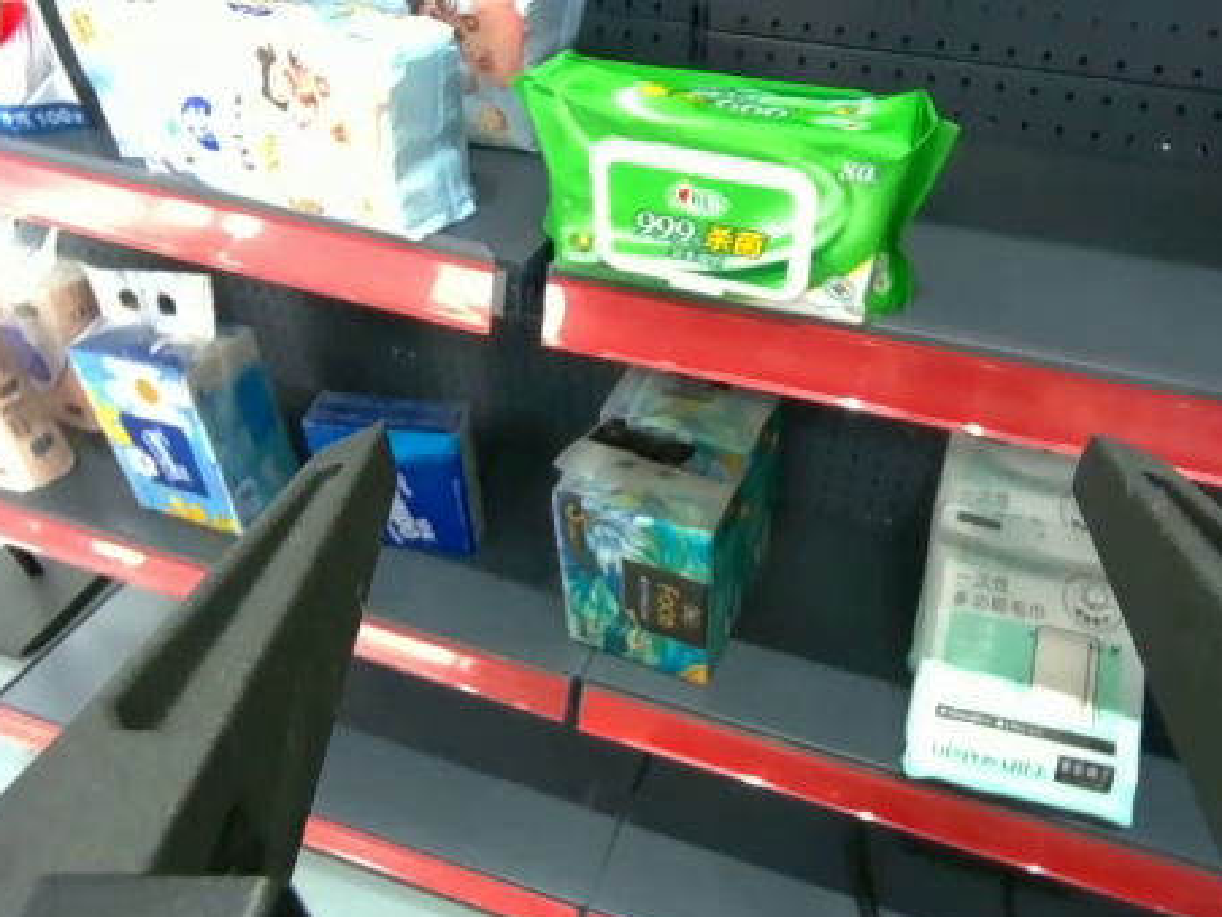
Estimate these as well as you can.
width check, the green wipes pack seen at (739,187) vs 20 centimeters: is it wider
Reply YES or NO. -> NO
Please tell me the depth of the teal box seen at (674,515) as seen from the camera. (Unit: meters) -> 0.644 meters.
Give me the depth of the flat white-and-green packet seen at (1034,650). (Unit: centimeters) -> It's roughly 70.4 centimeters from the lens.
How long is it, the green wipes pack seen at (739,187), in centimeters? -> around 18.8 centimeters
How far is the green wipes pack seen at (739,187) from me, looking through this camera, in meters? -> The camera is 0.422 meters from the green wipes pack seen at (739,187).
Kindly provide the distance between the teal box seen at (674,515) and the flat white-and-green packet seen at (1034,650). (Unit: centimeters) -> roughly 31.0 centimeters
